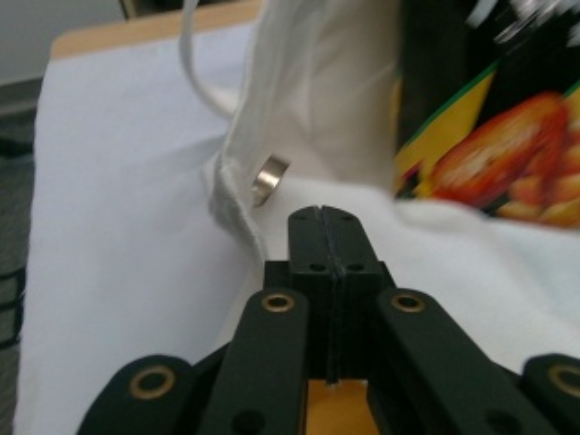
Question: i need the depth for the surface at 296,381
Use a full sentence.
Answer: The distance from the camera to the surface at 296,381 is 54 millimetres.

Question: Compared with the surface at 29,374, is the surface at 8,209 closer to the camera? (yes/no)
Answer: No

Question: What's the z-distance of the surface at 180,312 from the camera? Use a full sentence.
Answer: The depth at the surface at 180,312 is 189 millimetres.

Question: Okay, the surface at 205,294 versus the surface at 167,35: which one's closer to the camera? Use a full sentence.
Answer: Looking at the surface at 205,294 and the surface at 167,35, the camera sits closer to the surface at 205,294.

Question: please estimate depth for the surface at 450,66
Use a full sentence.
Answer: The z-distance from the camera to the surface at 450,66 is 162 millimetres.

Question: I'd like to know the distance between the surface at 296,381 and the surface at 180,312. Use a full sentence.
Answer: From the surface at 296,381 to the surface at 180,312 it is 148 millimetres.

